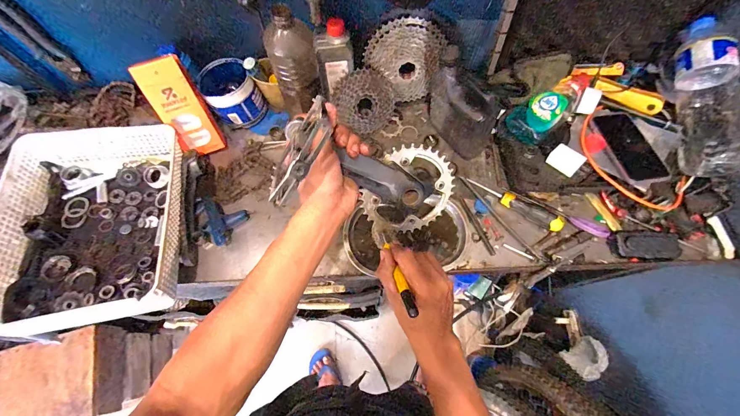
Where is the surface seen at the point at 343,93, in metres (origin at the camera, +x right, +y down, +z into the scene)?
(-0.050, -0.221, 0.630)

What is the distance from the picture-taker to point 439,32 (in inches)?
23.16

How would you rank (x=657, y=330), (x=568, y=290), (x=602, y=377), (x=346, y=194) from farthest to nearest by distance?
(x=568, y=290), (x=602, y=377), (x=657, y=330), (x=346, y=194)

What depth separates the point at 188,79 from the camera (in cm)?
57.6

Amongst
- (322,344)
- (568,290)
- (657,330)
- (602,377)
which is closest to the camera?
(657,330)

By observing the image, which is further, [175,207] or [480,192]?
[480,192]

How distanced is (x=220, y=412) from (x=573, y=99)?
701mm

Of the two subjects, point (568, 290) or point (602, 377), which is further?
point (568, 290)

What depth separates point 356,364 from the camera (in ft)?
4.218

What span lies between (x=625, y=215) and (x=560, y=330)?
0.620 meters

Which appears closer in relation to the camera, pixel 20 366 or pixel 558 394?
pixel 558 394

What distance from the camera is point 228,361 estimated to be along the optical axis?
0.328m

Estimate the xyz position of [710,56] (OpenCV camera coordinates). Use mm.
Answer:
(544, -243, 524)

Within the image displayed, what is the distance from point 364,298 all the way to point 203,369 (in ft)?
1.853

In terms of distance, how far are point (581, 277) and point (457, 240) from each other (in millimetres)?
668

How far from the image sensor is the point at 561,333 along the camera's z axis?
3.470ft

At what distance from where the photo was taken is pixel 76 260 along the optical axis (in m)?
0.542

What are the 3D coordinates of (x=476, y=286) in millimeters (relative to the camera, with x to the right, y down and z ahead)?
(311, 229, 957)

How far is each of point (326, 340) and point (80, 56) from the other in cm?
112.1

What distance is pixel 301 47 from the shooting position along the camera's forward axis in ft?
1.632

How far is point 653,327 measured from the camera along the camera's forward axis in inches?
31.44

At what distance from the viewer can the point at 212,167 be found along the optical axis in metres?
0.641

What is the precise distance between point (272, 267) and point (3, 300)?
0.453 metres
